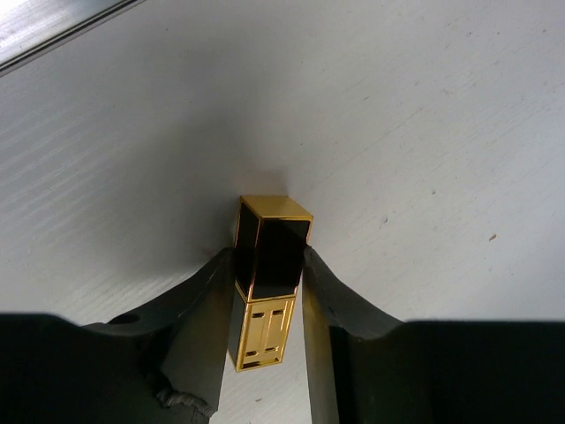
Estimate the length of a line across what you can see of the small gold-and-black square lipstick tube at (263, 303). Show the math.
Real size ≈ 7.6 cm
Endpoints: (255, 367), (278, 196)
Size in pixels = √((278 - 255)² + (367 - 196)²) = 173 px
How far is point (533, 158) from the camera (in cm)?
21.8
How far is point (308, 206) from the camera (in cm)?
15.9
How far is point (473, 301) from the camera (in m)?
0.26
